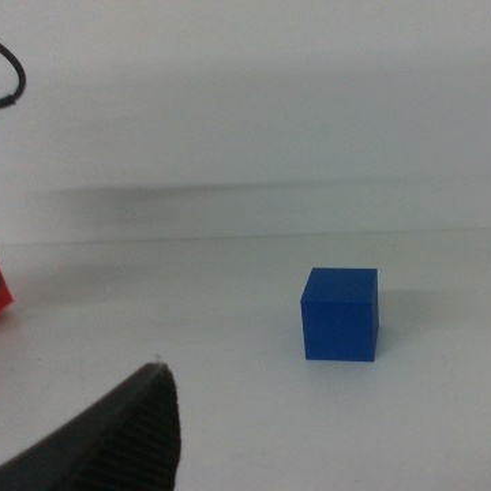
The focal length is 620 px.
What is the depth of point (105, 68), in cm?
59.0
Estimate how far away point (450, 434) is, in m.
0.37
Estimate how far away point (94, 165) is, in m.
0.64
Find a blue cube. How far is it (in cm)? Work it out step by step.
Position in the image: (340, 295)
Opposite edges: (339, 269), (339, 359)
Apparent span = 359 − 269 = 90 px
True span ≈ 6.5 cm
Distance from the camera = focal length × true span ÷ apparent span = 620 × 6.5 ÷ 90 = 44.8 cm
